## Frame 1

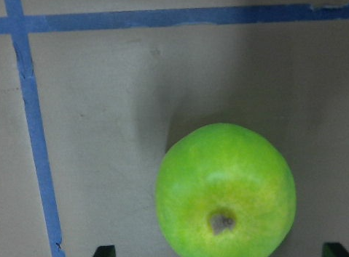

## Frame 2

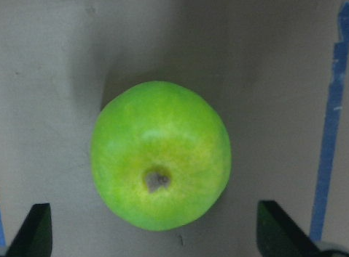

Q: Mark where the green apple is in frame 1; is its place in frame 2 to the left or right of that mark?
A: left
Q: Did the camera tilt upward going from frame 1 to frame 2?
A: no
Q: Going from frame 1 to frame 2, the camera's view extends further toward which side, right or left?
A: right
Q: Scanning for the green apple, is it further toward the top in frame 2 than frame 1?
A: yes
